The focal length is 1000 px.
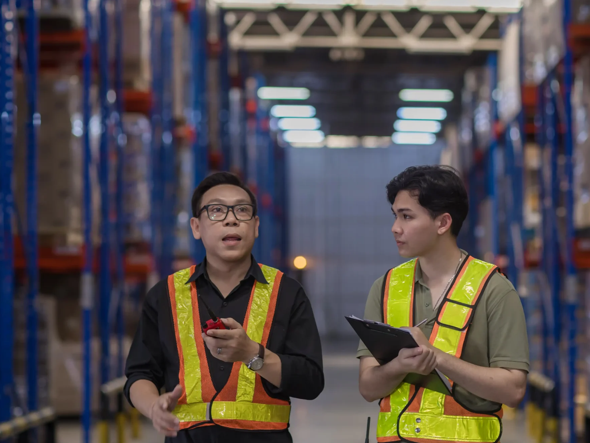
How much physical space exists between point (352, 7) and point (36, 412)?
14.1m

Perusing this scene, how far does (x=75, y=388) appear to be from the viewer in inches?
432

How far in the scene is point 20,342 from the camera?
1008 centimetres

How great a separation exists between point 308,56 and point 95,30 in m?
15.2

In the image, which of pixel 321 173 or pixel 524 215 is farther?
pixel 321 173

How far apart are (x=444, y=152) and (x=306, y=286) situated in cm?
804

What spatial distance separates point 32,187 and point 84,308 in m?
1.91

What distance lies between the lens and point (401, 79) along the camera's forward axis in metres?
26.8

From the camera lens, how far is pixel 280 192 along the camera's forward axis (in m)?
28.8

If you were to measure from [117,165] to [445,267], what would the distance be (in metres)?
7.53

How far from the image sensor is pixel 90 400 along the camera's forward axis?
10138 mm

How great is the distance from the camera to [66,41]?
8546mm

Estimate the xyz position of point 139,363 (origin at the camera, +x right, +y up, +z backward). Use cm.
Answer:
(-45, -41, -289)

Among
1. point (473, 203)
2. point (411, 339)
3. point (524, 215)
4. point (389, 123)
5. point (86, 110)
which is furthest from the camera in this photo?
point (389, 123)

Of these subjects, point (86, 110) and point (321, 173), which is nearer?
point (86, 110)

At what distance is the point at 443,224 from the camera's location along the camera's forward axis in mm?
2816

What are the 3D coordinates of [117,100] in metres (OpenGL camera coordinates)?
(-1.75, 1.19, -9.88)

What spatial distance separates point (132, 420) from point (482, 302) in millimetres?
8251

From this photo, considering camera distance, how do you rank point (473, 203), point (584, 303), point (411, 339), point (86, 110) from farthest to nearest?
1. point (473, 203)
2. point (584, 303)
3. point (86, 110)
4. point (411, 339)

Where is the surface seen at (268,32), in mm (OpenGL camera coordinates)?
(-602, 4345, -22921)

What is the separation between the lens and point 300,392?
2.85 metres

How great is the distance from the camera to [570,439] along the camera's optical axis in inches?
364

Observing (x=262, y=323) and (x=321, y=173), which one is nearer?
(x=262, y=323)
